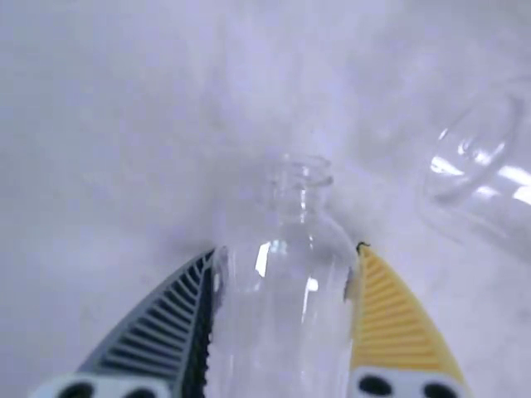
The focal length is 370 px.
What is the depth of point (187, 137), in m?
0.118
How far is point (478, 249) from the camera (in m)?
0.127
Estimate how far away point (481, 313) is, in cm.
13.4
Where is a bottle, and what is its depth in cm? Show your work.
Position in the image: (284, 264)
Edge pixels: (214, 274), (349, 282)
Apparent span = √((349 − 214)² + (282 − 274)²) = 135 px
True span ≈ 4.7 cm
Distance from the camera = focal length × true span / apparent span = 370 × 4.7 / 135 = 12.9 cm
